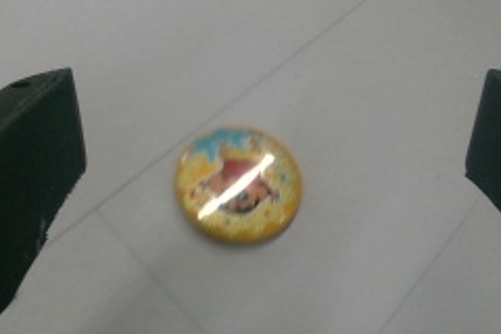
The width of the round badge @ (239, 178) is forty-two millimetres.
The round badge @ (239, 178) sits one hundred fifty-six millimetres from the camera.
